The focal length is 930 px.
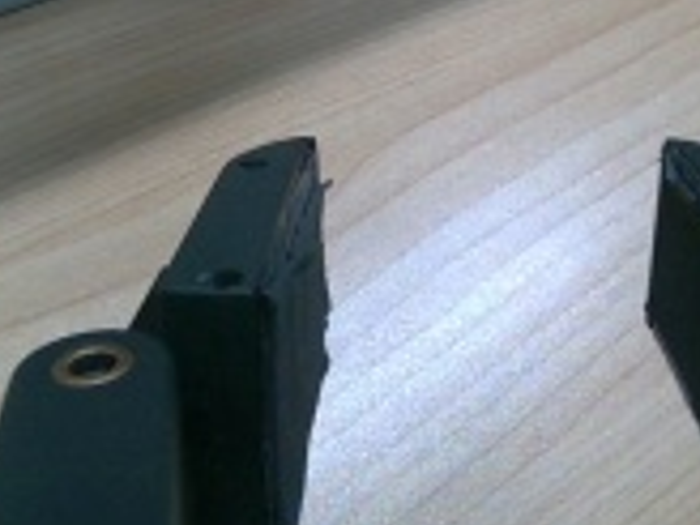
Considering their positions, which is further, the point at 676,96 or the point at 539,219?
the point at 676,96

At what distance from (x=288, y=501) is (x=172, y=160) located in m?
0.12

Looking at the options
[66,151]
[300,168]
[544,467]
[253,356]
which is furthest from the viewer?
[66,151]

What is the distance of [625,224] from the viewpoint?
0.20 metres

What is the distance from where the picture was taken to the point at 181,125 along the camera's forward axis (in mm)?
197

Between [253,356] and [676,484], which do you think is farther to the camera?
[676,484]

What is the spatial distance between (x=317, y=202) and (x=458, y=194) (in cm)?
9.3

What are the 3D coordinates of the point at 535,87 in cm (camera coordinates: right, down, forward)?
(4.5, -4.2, 21.8)

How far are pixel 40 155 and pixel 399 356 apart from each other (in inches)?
3.21

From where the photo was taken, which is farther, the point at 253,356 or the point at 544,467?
the point at 544,467

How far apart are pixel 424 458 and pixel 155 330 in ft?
0.31

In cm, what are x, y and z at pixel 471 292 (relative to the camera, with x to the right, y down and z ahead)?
(2.5, 0.6, 18.6)

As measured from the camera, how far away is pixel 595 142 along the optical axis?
8.32 inches

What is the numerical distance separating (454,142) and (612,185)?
0.04 metres

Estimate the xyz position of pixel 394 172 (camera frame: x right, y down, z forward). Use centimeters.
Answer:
(1.0, -1.9, 19.8)

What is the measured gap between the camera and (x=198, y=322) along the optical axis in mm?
81

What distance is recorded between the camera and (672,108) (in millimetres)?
220

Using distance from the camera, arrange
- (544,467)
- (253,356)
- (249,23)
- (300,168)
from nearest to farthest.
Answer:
(253,356), (300,168), (544,467), (249,23)

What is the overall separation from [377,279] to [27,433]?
0.12 m

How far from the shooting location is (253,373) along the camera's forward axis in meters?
0.08

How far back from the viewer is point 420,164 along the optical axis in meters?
0.20

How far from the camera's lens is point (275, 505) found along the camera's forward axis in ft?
0.28

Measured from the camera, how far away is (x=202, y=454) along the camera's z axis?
0.08m
